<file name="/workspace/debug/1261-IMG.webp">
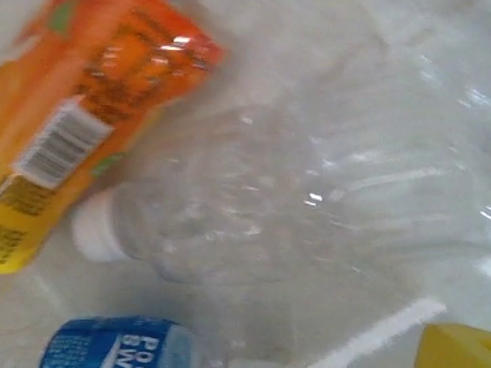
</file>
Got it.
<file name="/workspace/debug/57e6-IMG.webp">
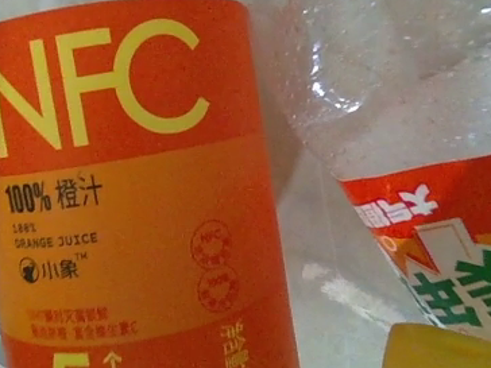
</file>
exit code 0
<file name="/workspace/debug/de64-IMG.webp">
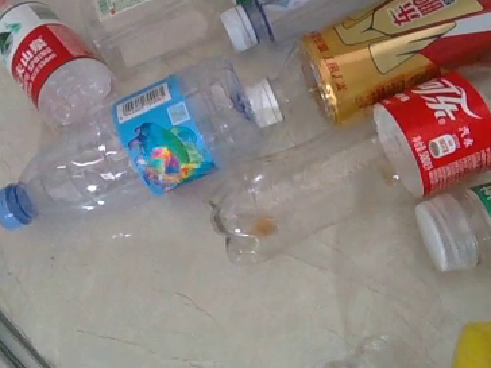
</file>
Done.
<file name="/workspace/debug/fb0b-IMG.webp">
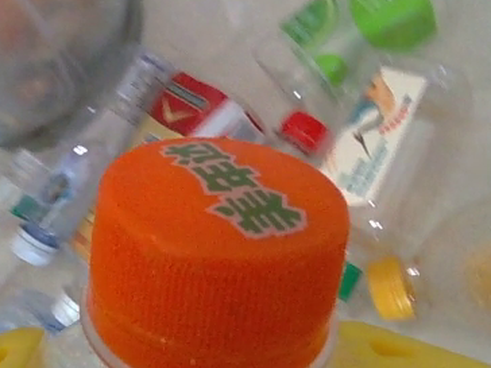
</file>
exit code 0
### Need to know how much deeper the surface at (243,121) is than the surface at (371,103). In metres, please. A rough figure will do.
0.04 meters

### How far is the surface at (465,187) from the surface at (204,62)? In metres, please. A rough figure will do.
0.21 meters

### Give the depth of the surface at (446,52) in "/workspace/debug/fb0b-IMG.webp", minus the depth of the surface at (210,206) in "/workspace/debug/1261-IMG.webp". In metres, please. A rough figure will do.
0.12 meters

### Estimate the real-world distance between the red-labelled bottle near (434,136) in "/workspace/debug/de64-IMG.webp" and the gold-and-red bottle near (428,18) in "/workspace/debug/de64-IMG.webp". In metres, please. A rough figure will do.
0.08 meters

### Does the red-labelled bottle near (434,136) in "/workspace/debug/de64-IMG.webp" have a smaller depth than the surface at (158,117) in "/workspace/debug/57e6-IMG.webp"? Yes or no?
no

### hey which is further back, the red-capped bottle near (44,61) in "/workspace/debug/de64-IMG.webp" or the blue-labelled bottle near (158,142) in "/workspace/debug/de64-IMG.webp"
the red-capped bottle

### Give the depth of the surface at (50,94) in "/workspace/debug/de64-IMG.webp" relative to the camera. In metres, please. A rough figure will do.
0.37 meters

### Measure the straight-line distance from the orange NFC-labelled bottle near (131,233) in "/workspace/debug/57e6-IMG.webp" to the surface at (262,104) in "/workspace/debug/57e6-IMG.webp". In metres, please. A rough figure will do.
0.06 meters

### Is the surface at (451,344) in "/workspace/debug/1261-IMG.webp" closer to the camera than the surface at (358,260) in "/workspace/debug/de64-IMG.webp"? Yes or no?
yes

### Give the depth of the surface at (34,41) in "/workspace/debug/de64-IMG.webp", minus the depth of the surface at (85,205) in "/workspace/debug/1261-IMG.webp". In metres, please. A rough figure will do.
0.18 meters

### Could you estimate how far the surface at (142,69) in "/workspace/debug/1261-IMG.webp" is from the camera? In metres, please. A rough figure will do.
0.17 meters

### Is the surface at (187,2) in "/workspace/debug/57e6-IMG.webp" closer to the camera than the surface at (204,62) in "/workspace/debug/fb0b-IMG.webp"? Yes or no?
yes

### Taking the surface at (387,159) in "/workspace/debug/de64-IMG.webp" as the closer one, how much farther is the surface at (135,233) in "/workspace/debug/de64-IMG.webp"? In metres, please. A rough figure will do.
0.06 meters

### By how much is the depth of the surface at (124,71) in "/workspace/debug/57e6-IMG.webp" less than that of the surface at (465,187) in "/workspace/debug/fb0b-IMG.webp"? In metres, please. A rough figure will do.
0.24 meters

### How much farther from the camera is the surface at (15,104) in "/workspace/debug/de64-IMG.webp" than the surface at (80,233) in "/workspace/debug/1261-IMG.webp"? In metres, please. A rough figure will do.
0.24 meters

